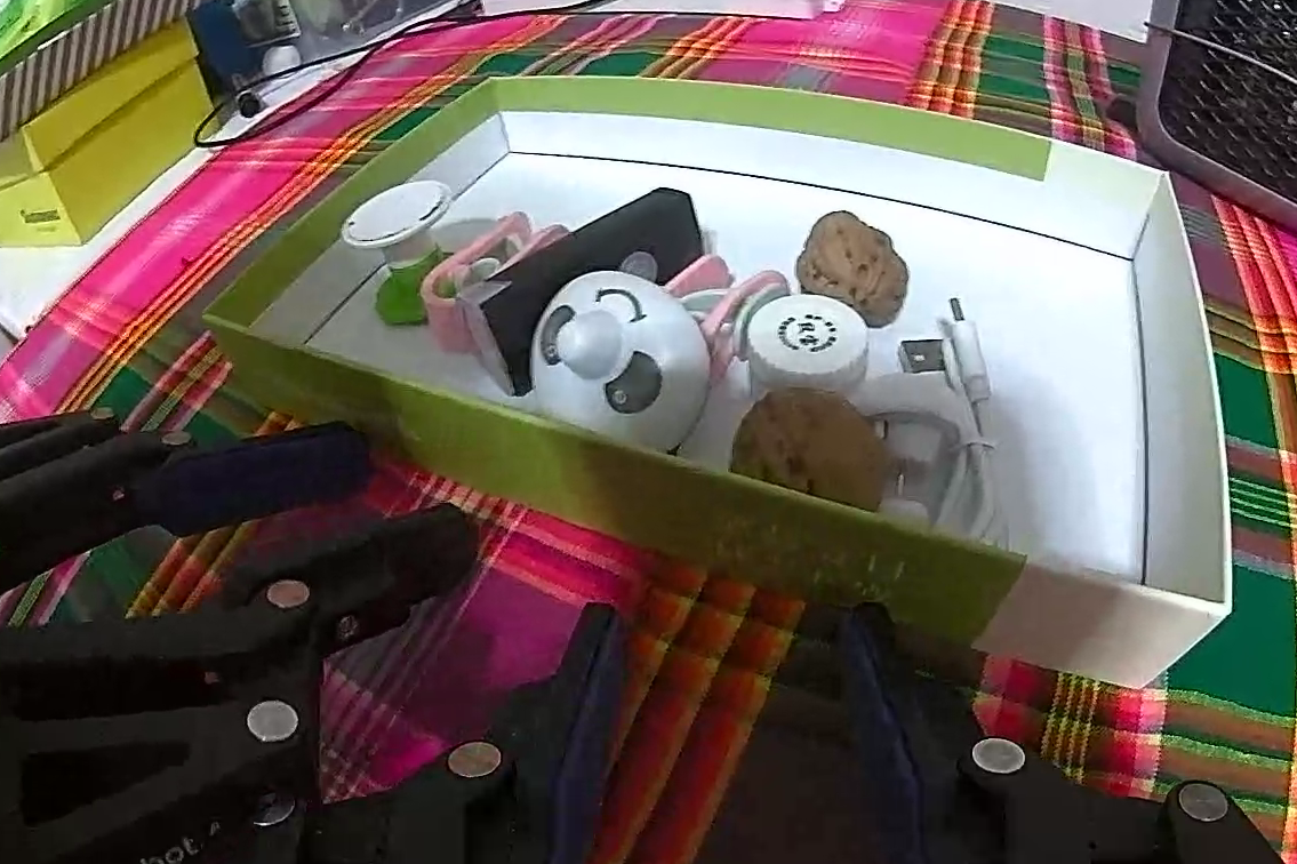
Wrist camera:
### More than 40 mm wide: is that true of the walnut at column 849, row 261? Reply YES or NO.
NO

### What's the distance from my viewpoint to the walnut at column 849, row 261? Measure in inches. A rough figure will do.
about 6 in

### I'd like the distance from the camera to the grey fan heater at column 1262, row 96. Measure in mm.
about 190 mm

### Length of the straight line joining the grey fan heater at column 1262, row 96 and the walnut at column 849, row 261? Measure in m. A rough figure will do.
about 0.21 m

